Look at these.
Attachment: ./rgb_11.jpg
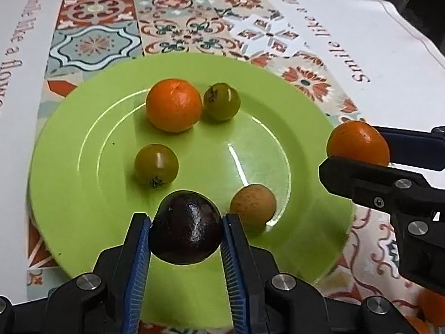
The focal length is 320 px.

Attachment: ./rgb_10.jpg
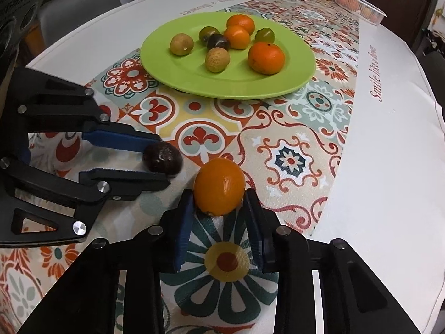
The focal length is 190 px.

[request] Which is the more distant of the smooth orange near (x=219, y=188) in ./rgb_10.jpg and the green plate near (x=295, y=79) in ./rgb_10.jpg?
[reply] green plate
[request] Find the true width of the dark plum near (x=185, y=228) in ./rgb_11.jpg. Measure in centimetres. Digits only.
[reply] 2.7
